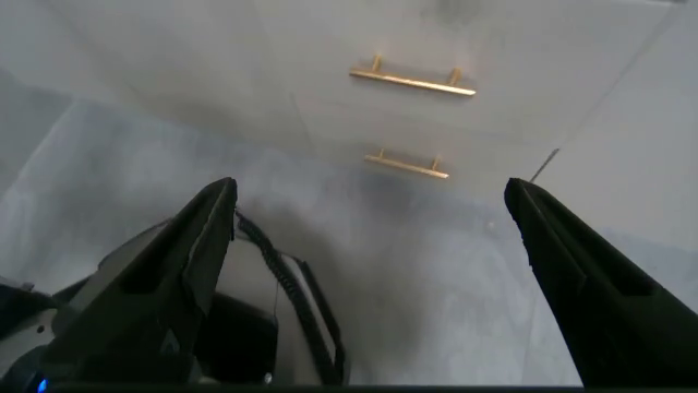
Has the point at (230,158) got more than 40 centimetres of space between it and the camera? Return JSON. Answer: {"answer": true}
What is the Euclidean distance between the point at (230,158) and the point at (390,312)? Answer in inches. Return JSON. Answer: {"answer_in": 20.6}
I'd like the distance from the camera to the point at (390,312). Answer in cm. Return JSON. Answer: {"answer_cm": 72.6}
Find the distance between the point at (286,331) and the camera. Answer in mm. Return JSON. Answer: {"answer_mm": 506}
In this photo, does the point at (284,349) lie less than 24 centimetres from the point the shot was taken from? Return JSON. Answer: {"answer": false}
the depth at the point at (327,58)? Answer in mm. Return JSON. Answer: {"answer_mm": 483}
